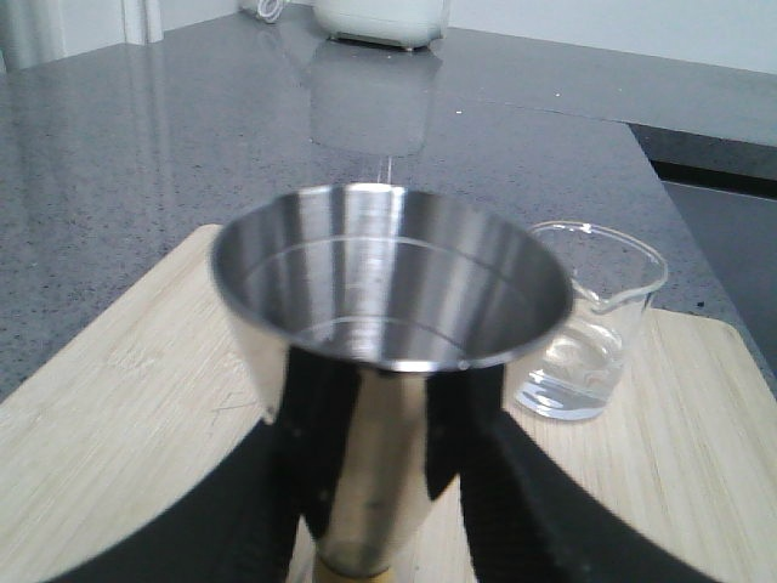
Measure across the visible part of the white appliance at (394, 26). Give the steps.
Actual size ≈ 19.9 cm
Opposite edges: (321, 26), (447, 26)
Size in pixels = 447 - 321 = 126 px
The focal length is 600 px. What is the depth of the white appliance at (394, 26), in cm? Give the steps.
Distance = focal length * actual size / size in pixels = 600 * 19.9 / 126 = 94.8 cm
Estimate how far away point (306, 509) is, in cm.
9.3
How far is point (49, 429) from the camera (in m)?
0.19
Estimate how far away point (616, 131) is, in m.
0.67
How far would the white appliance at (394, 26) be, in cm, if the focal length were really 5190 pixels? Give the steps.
Distance = focal length * actual size / size in pixels = 5190 * 19.9 / 126 = 819.7 cm
